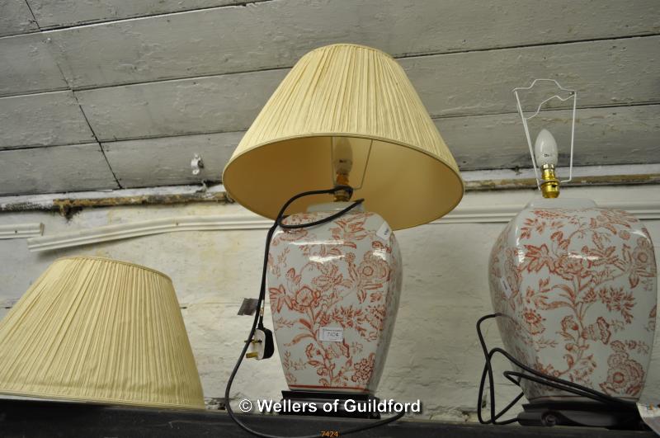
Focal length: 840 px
Give the true size of the table lamp at (359, 244) along its longest axis.
Options: 1.9 feet | 3.2 feet | 1.2 feet
1.9 feet

Report the longest visible dimension of the floral ceramic lamp base at (335, 300).
Options: 1.0 feet | 1.6 feet
1.0 feet

Guess the length of the black lamp base at (581, 415).
Options: 2.4 feet | 1.2 feet | 4.8 feet | 0.6 feet
0.6 feet

What's the minimum gripper opening that fits around the floral ceramic lamp base at (335, 300)?
Options: 0.7 feet | 0.3 feet
0.7 feet

width of the table lamp at (359, 244)?
Options: 1.2 feet | 2.1 feet
1.2 feet

Camera distance of the black lamp base at (581, 415)?
Options: 4.3 feet | 1.8 feet | 6.5 feet | 2.8 feet
4.3 feet

